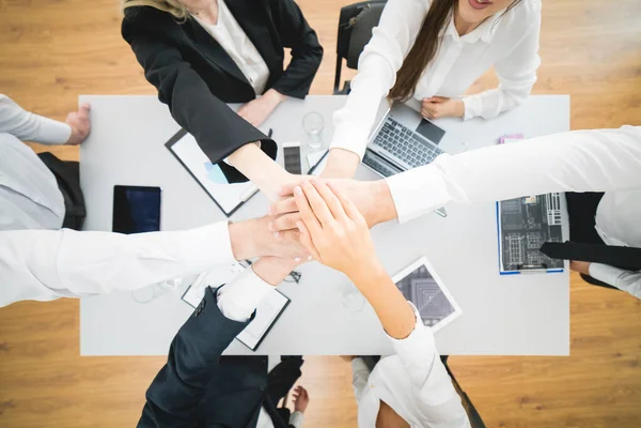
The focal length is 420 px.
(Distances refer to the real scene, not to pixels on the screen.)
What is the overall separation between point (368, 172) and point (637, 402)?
6.91 feet

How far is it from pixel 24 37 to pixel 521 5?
8.85ft

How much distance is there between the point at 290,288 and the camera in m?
1.48

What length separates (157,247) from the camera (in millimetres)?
1232

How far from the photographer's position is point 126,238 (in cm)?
124

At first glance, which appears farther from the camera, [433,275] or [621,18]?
[621,18]

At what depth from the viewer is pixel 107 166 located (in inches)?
60.5

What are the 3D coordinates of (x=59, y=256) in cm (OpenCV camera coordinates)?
(-73, 12, 117)

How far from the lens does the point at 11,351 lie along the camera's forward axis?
233 cm

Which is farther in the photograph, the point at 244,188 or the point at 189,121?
the point at 244,188

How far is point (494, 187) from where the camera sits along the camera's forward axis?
1188 millimetres

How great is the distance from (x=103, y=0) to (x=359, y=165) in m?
2.05

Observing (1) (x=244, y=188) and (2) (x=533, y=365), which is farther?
(2) (x=533, y=365)

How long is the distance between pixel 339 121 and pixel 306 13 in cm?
144

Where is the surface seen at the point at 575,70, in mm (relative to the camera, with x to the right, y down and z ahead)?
(1499, -845, 2451)

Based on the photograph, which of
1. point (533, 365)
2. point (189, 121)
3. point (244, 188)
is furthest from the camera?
point (533, 365)

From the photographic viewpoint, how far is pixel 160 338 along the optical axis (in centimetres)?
150

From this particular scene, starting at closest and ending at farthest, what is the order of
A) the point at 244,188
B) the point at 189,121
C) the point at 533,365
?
the point at 189,121 → the point at 244,188 → the point at 533,365

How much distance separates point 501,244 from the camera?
1480 millimetres

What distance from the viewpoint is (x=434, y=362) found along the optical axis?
1225 mm

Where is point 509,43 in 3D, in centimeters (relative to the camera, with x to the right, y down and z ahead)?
(61, -56, 136)

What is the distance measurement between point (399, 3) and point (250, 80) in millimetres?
689

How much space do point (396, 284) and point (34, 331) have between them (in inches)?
82.7
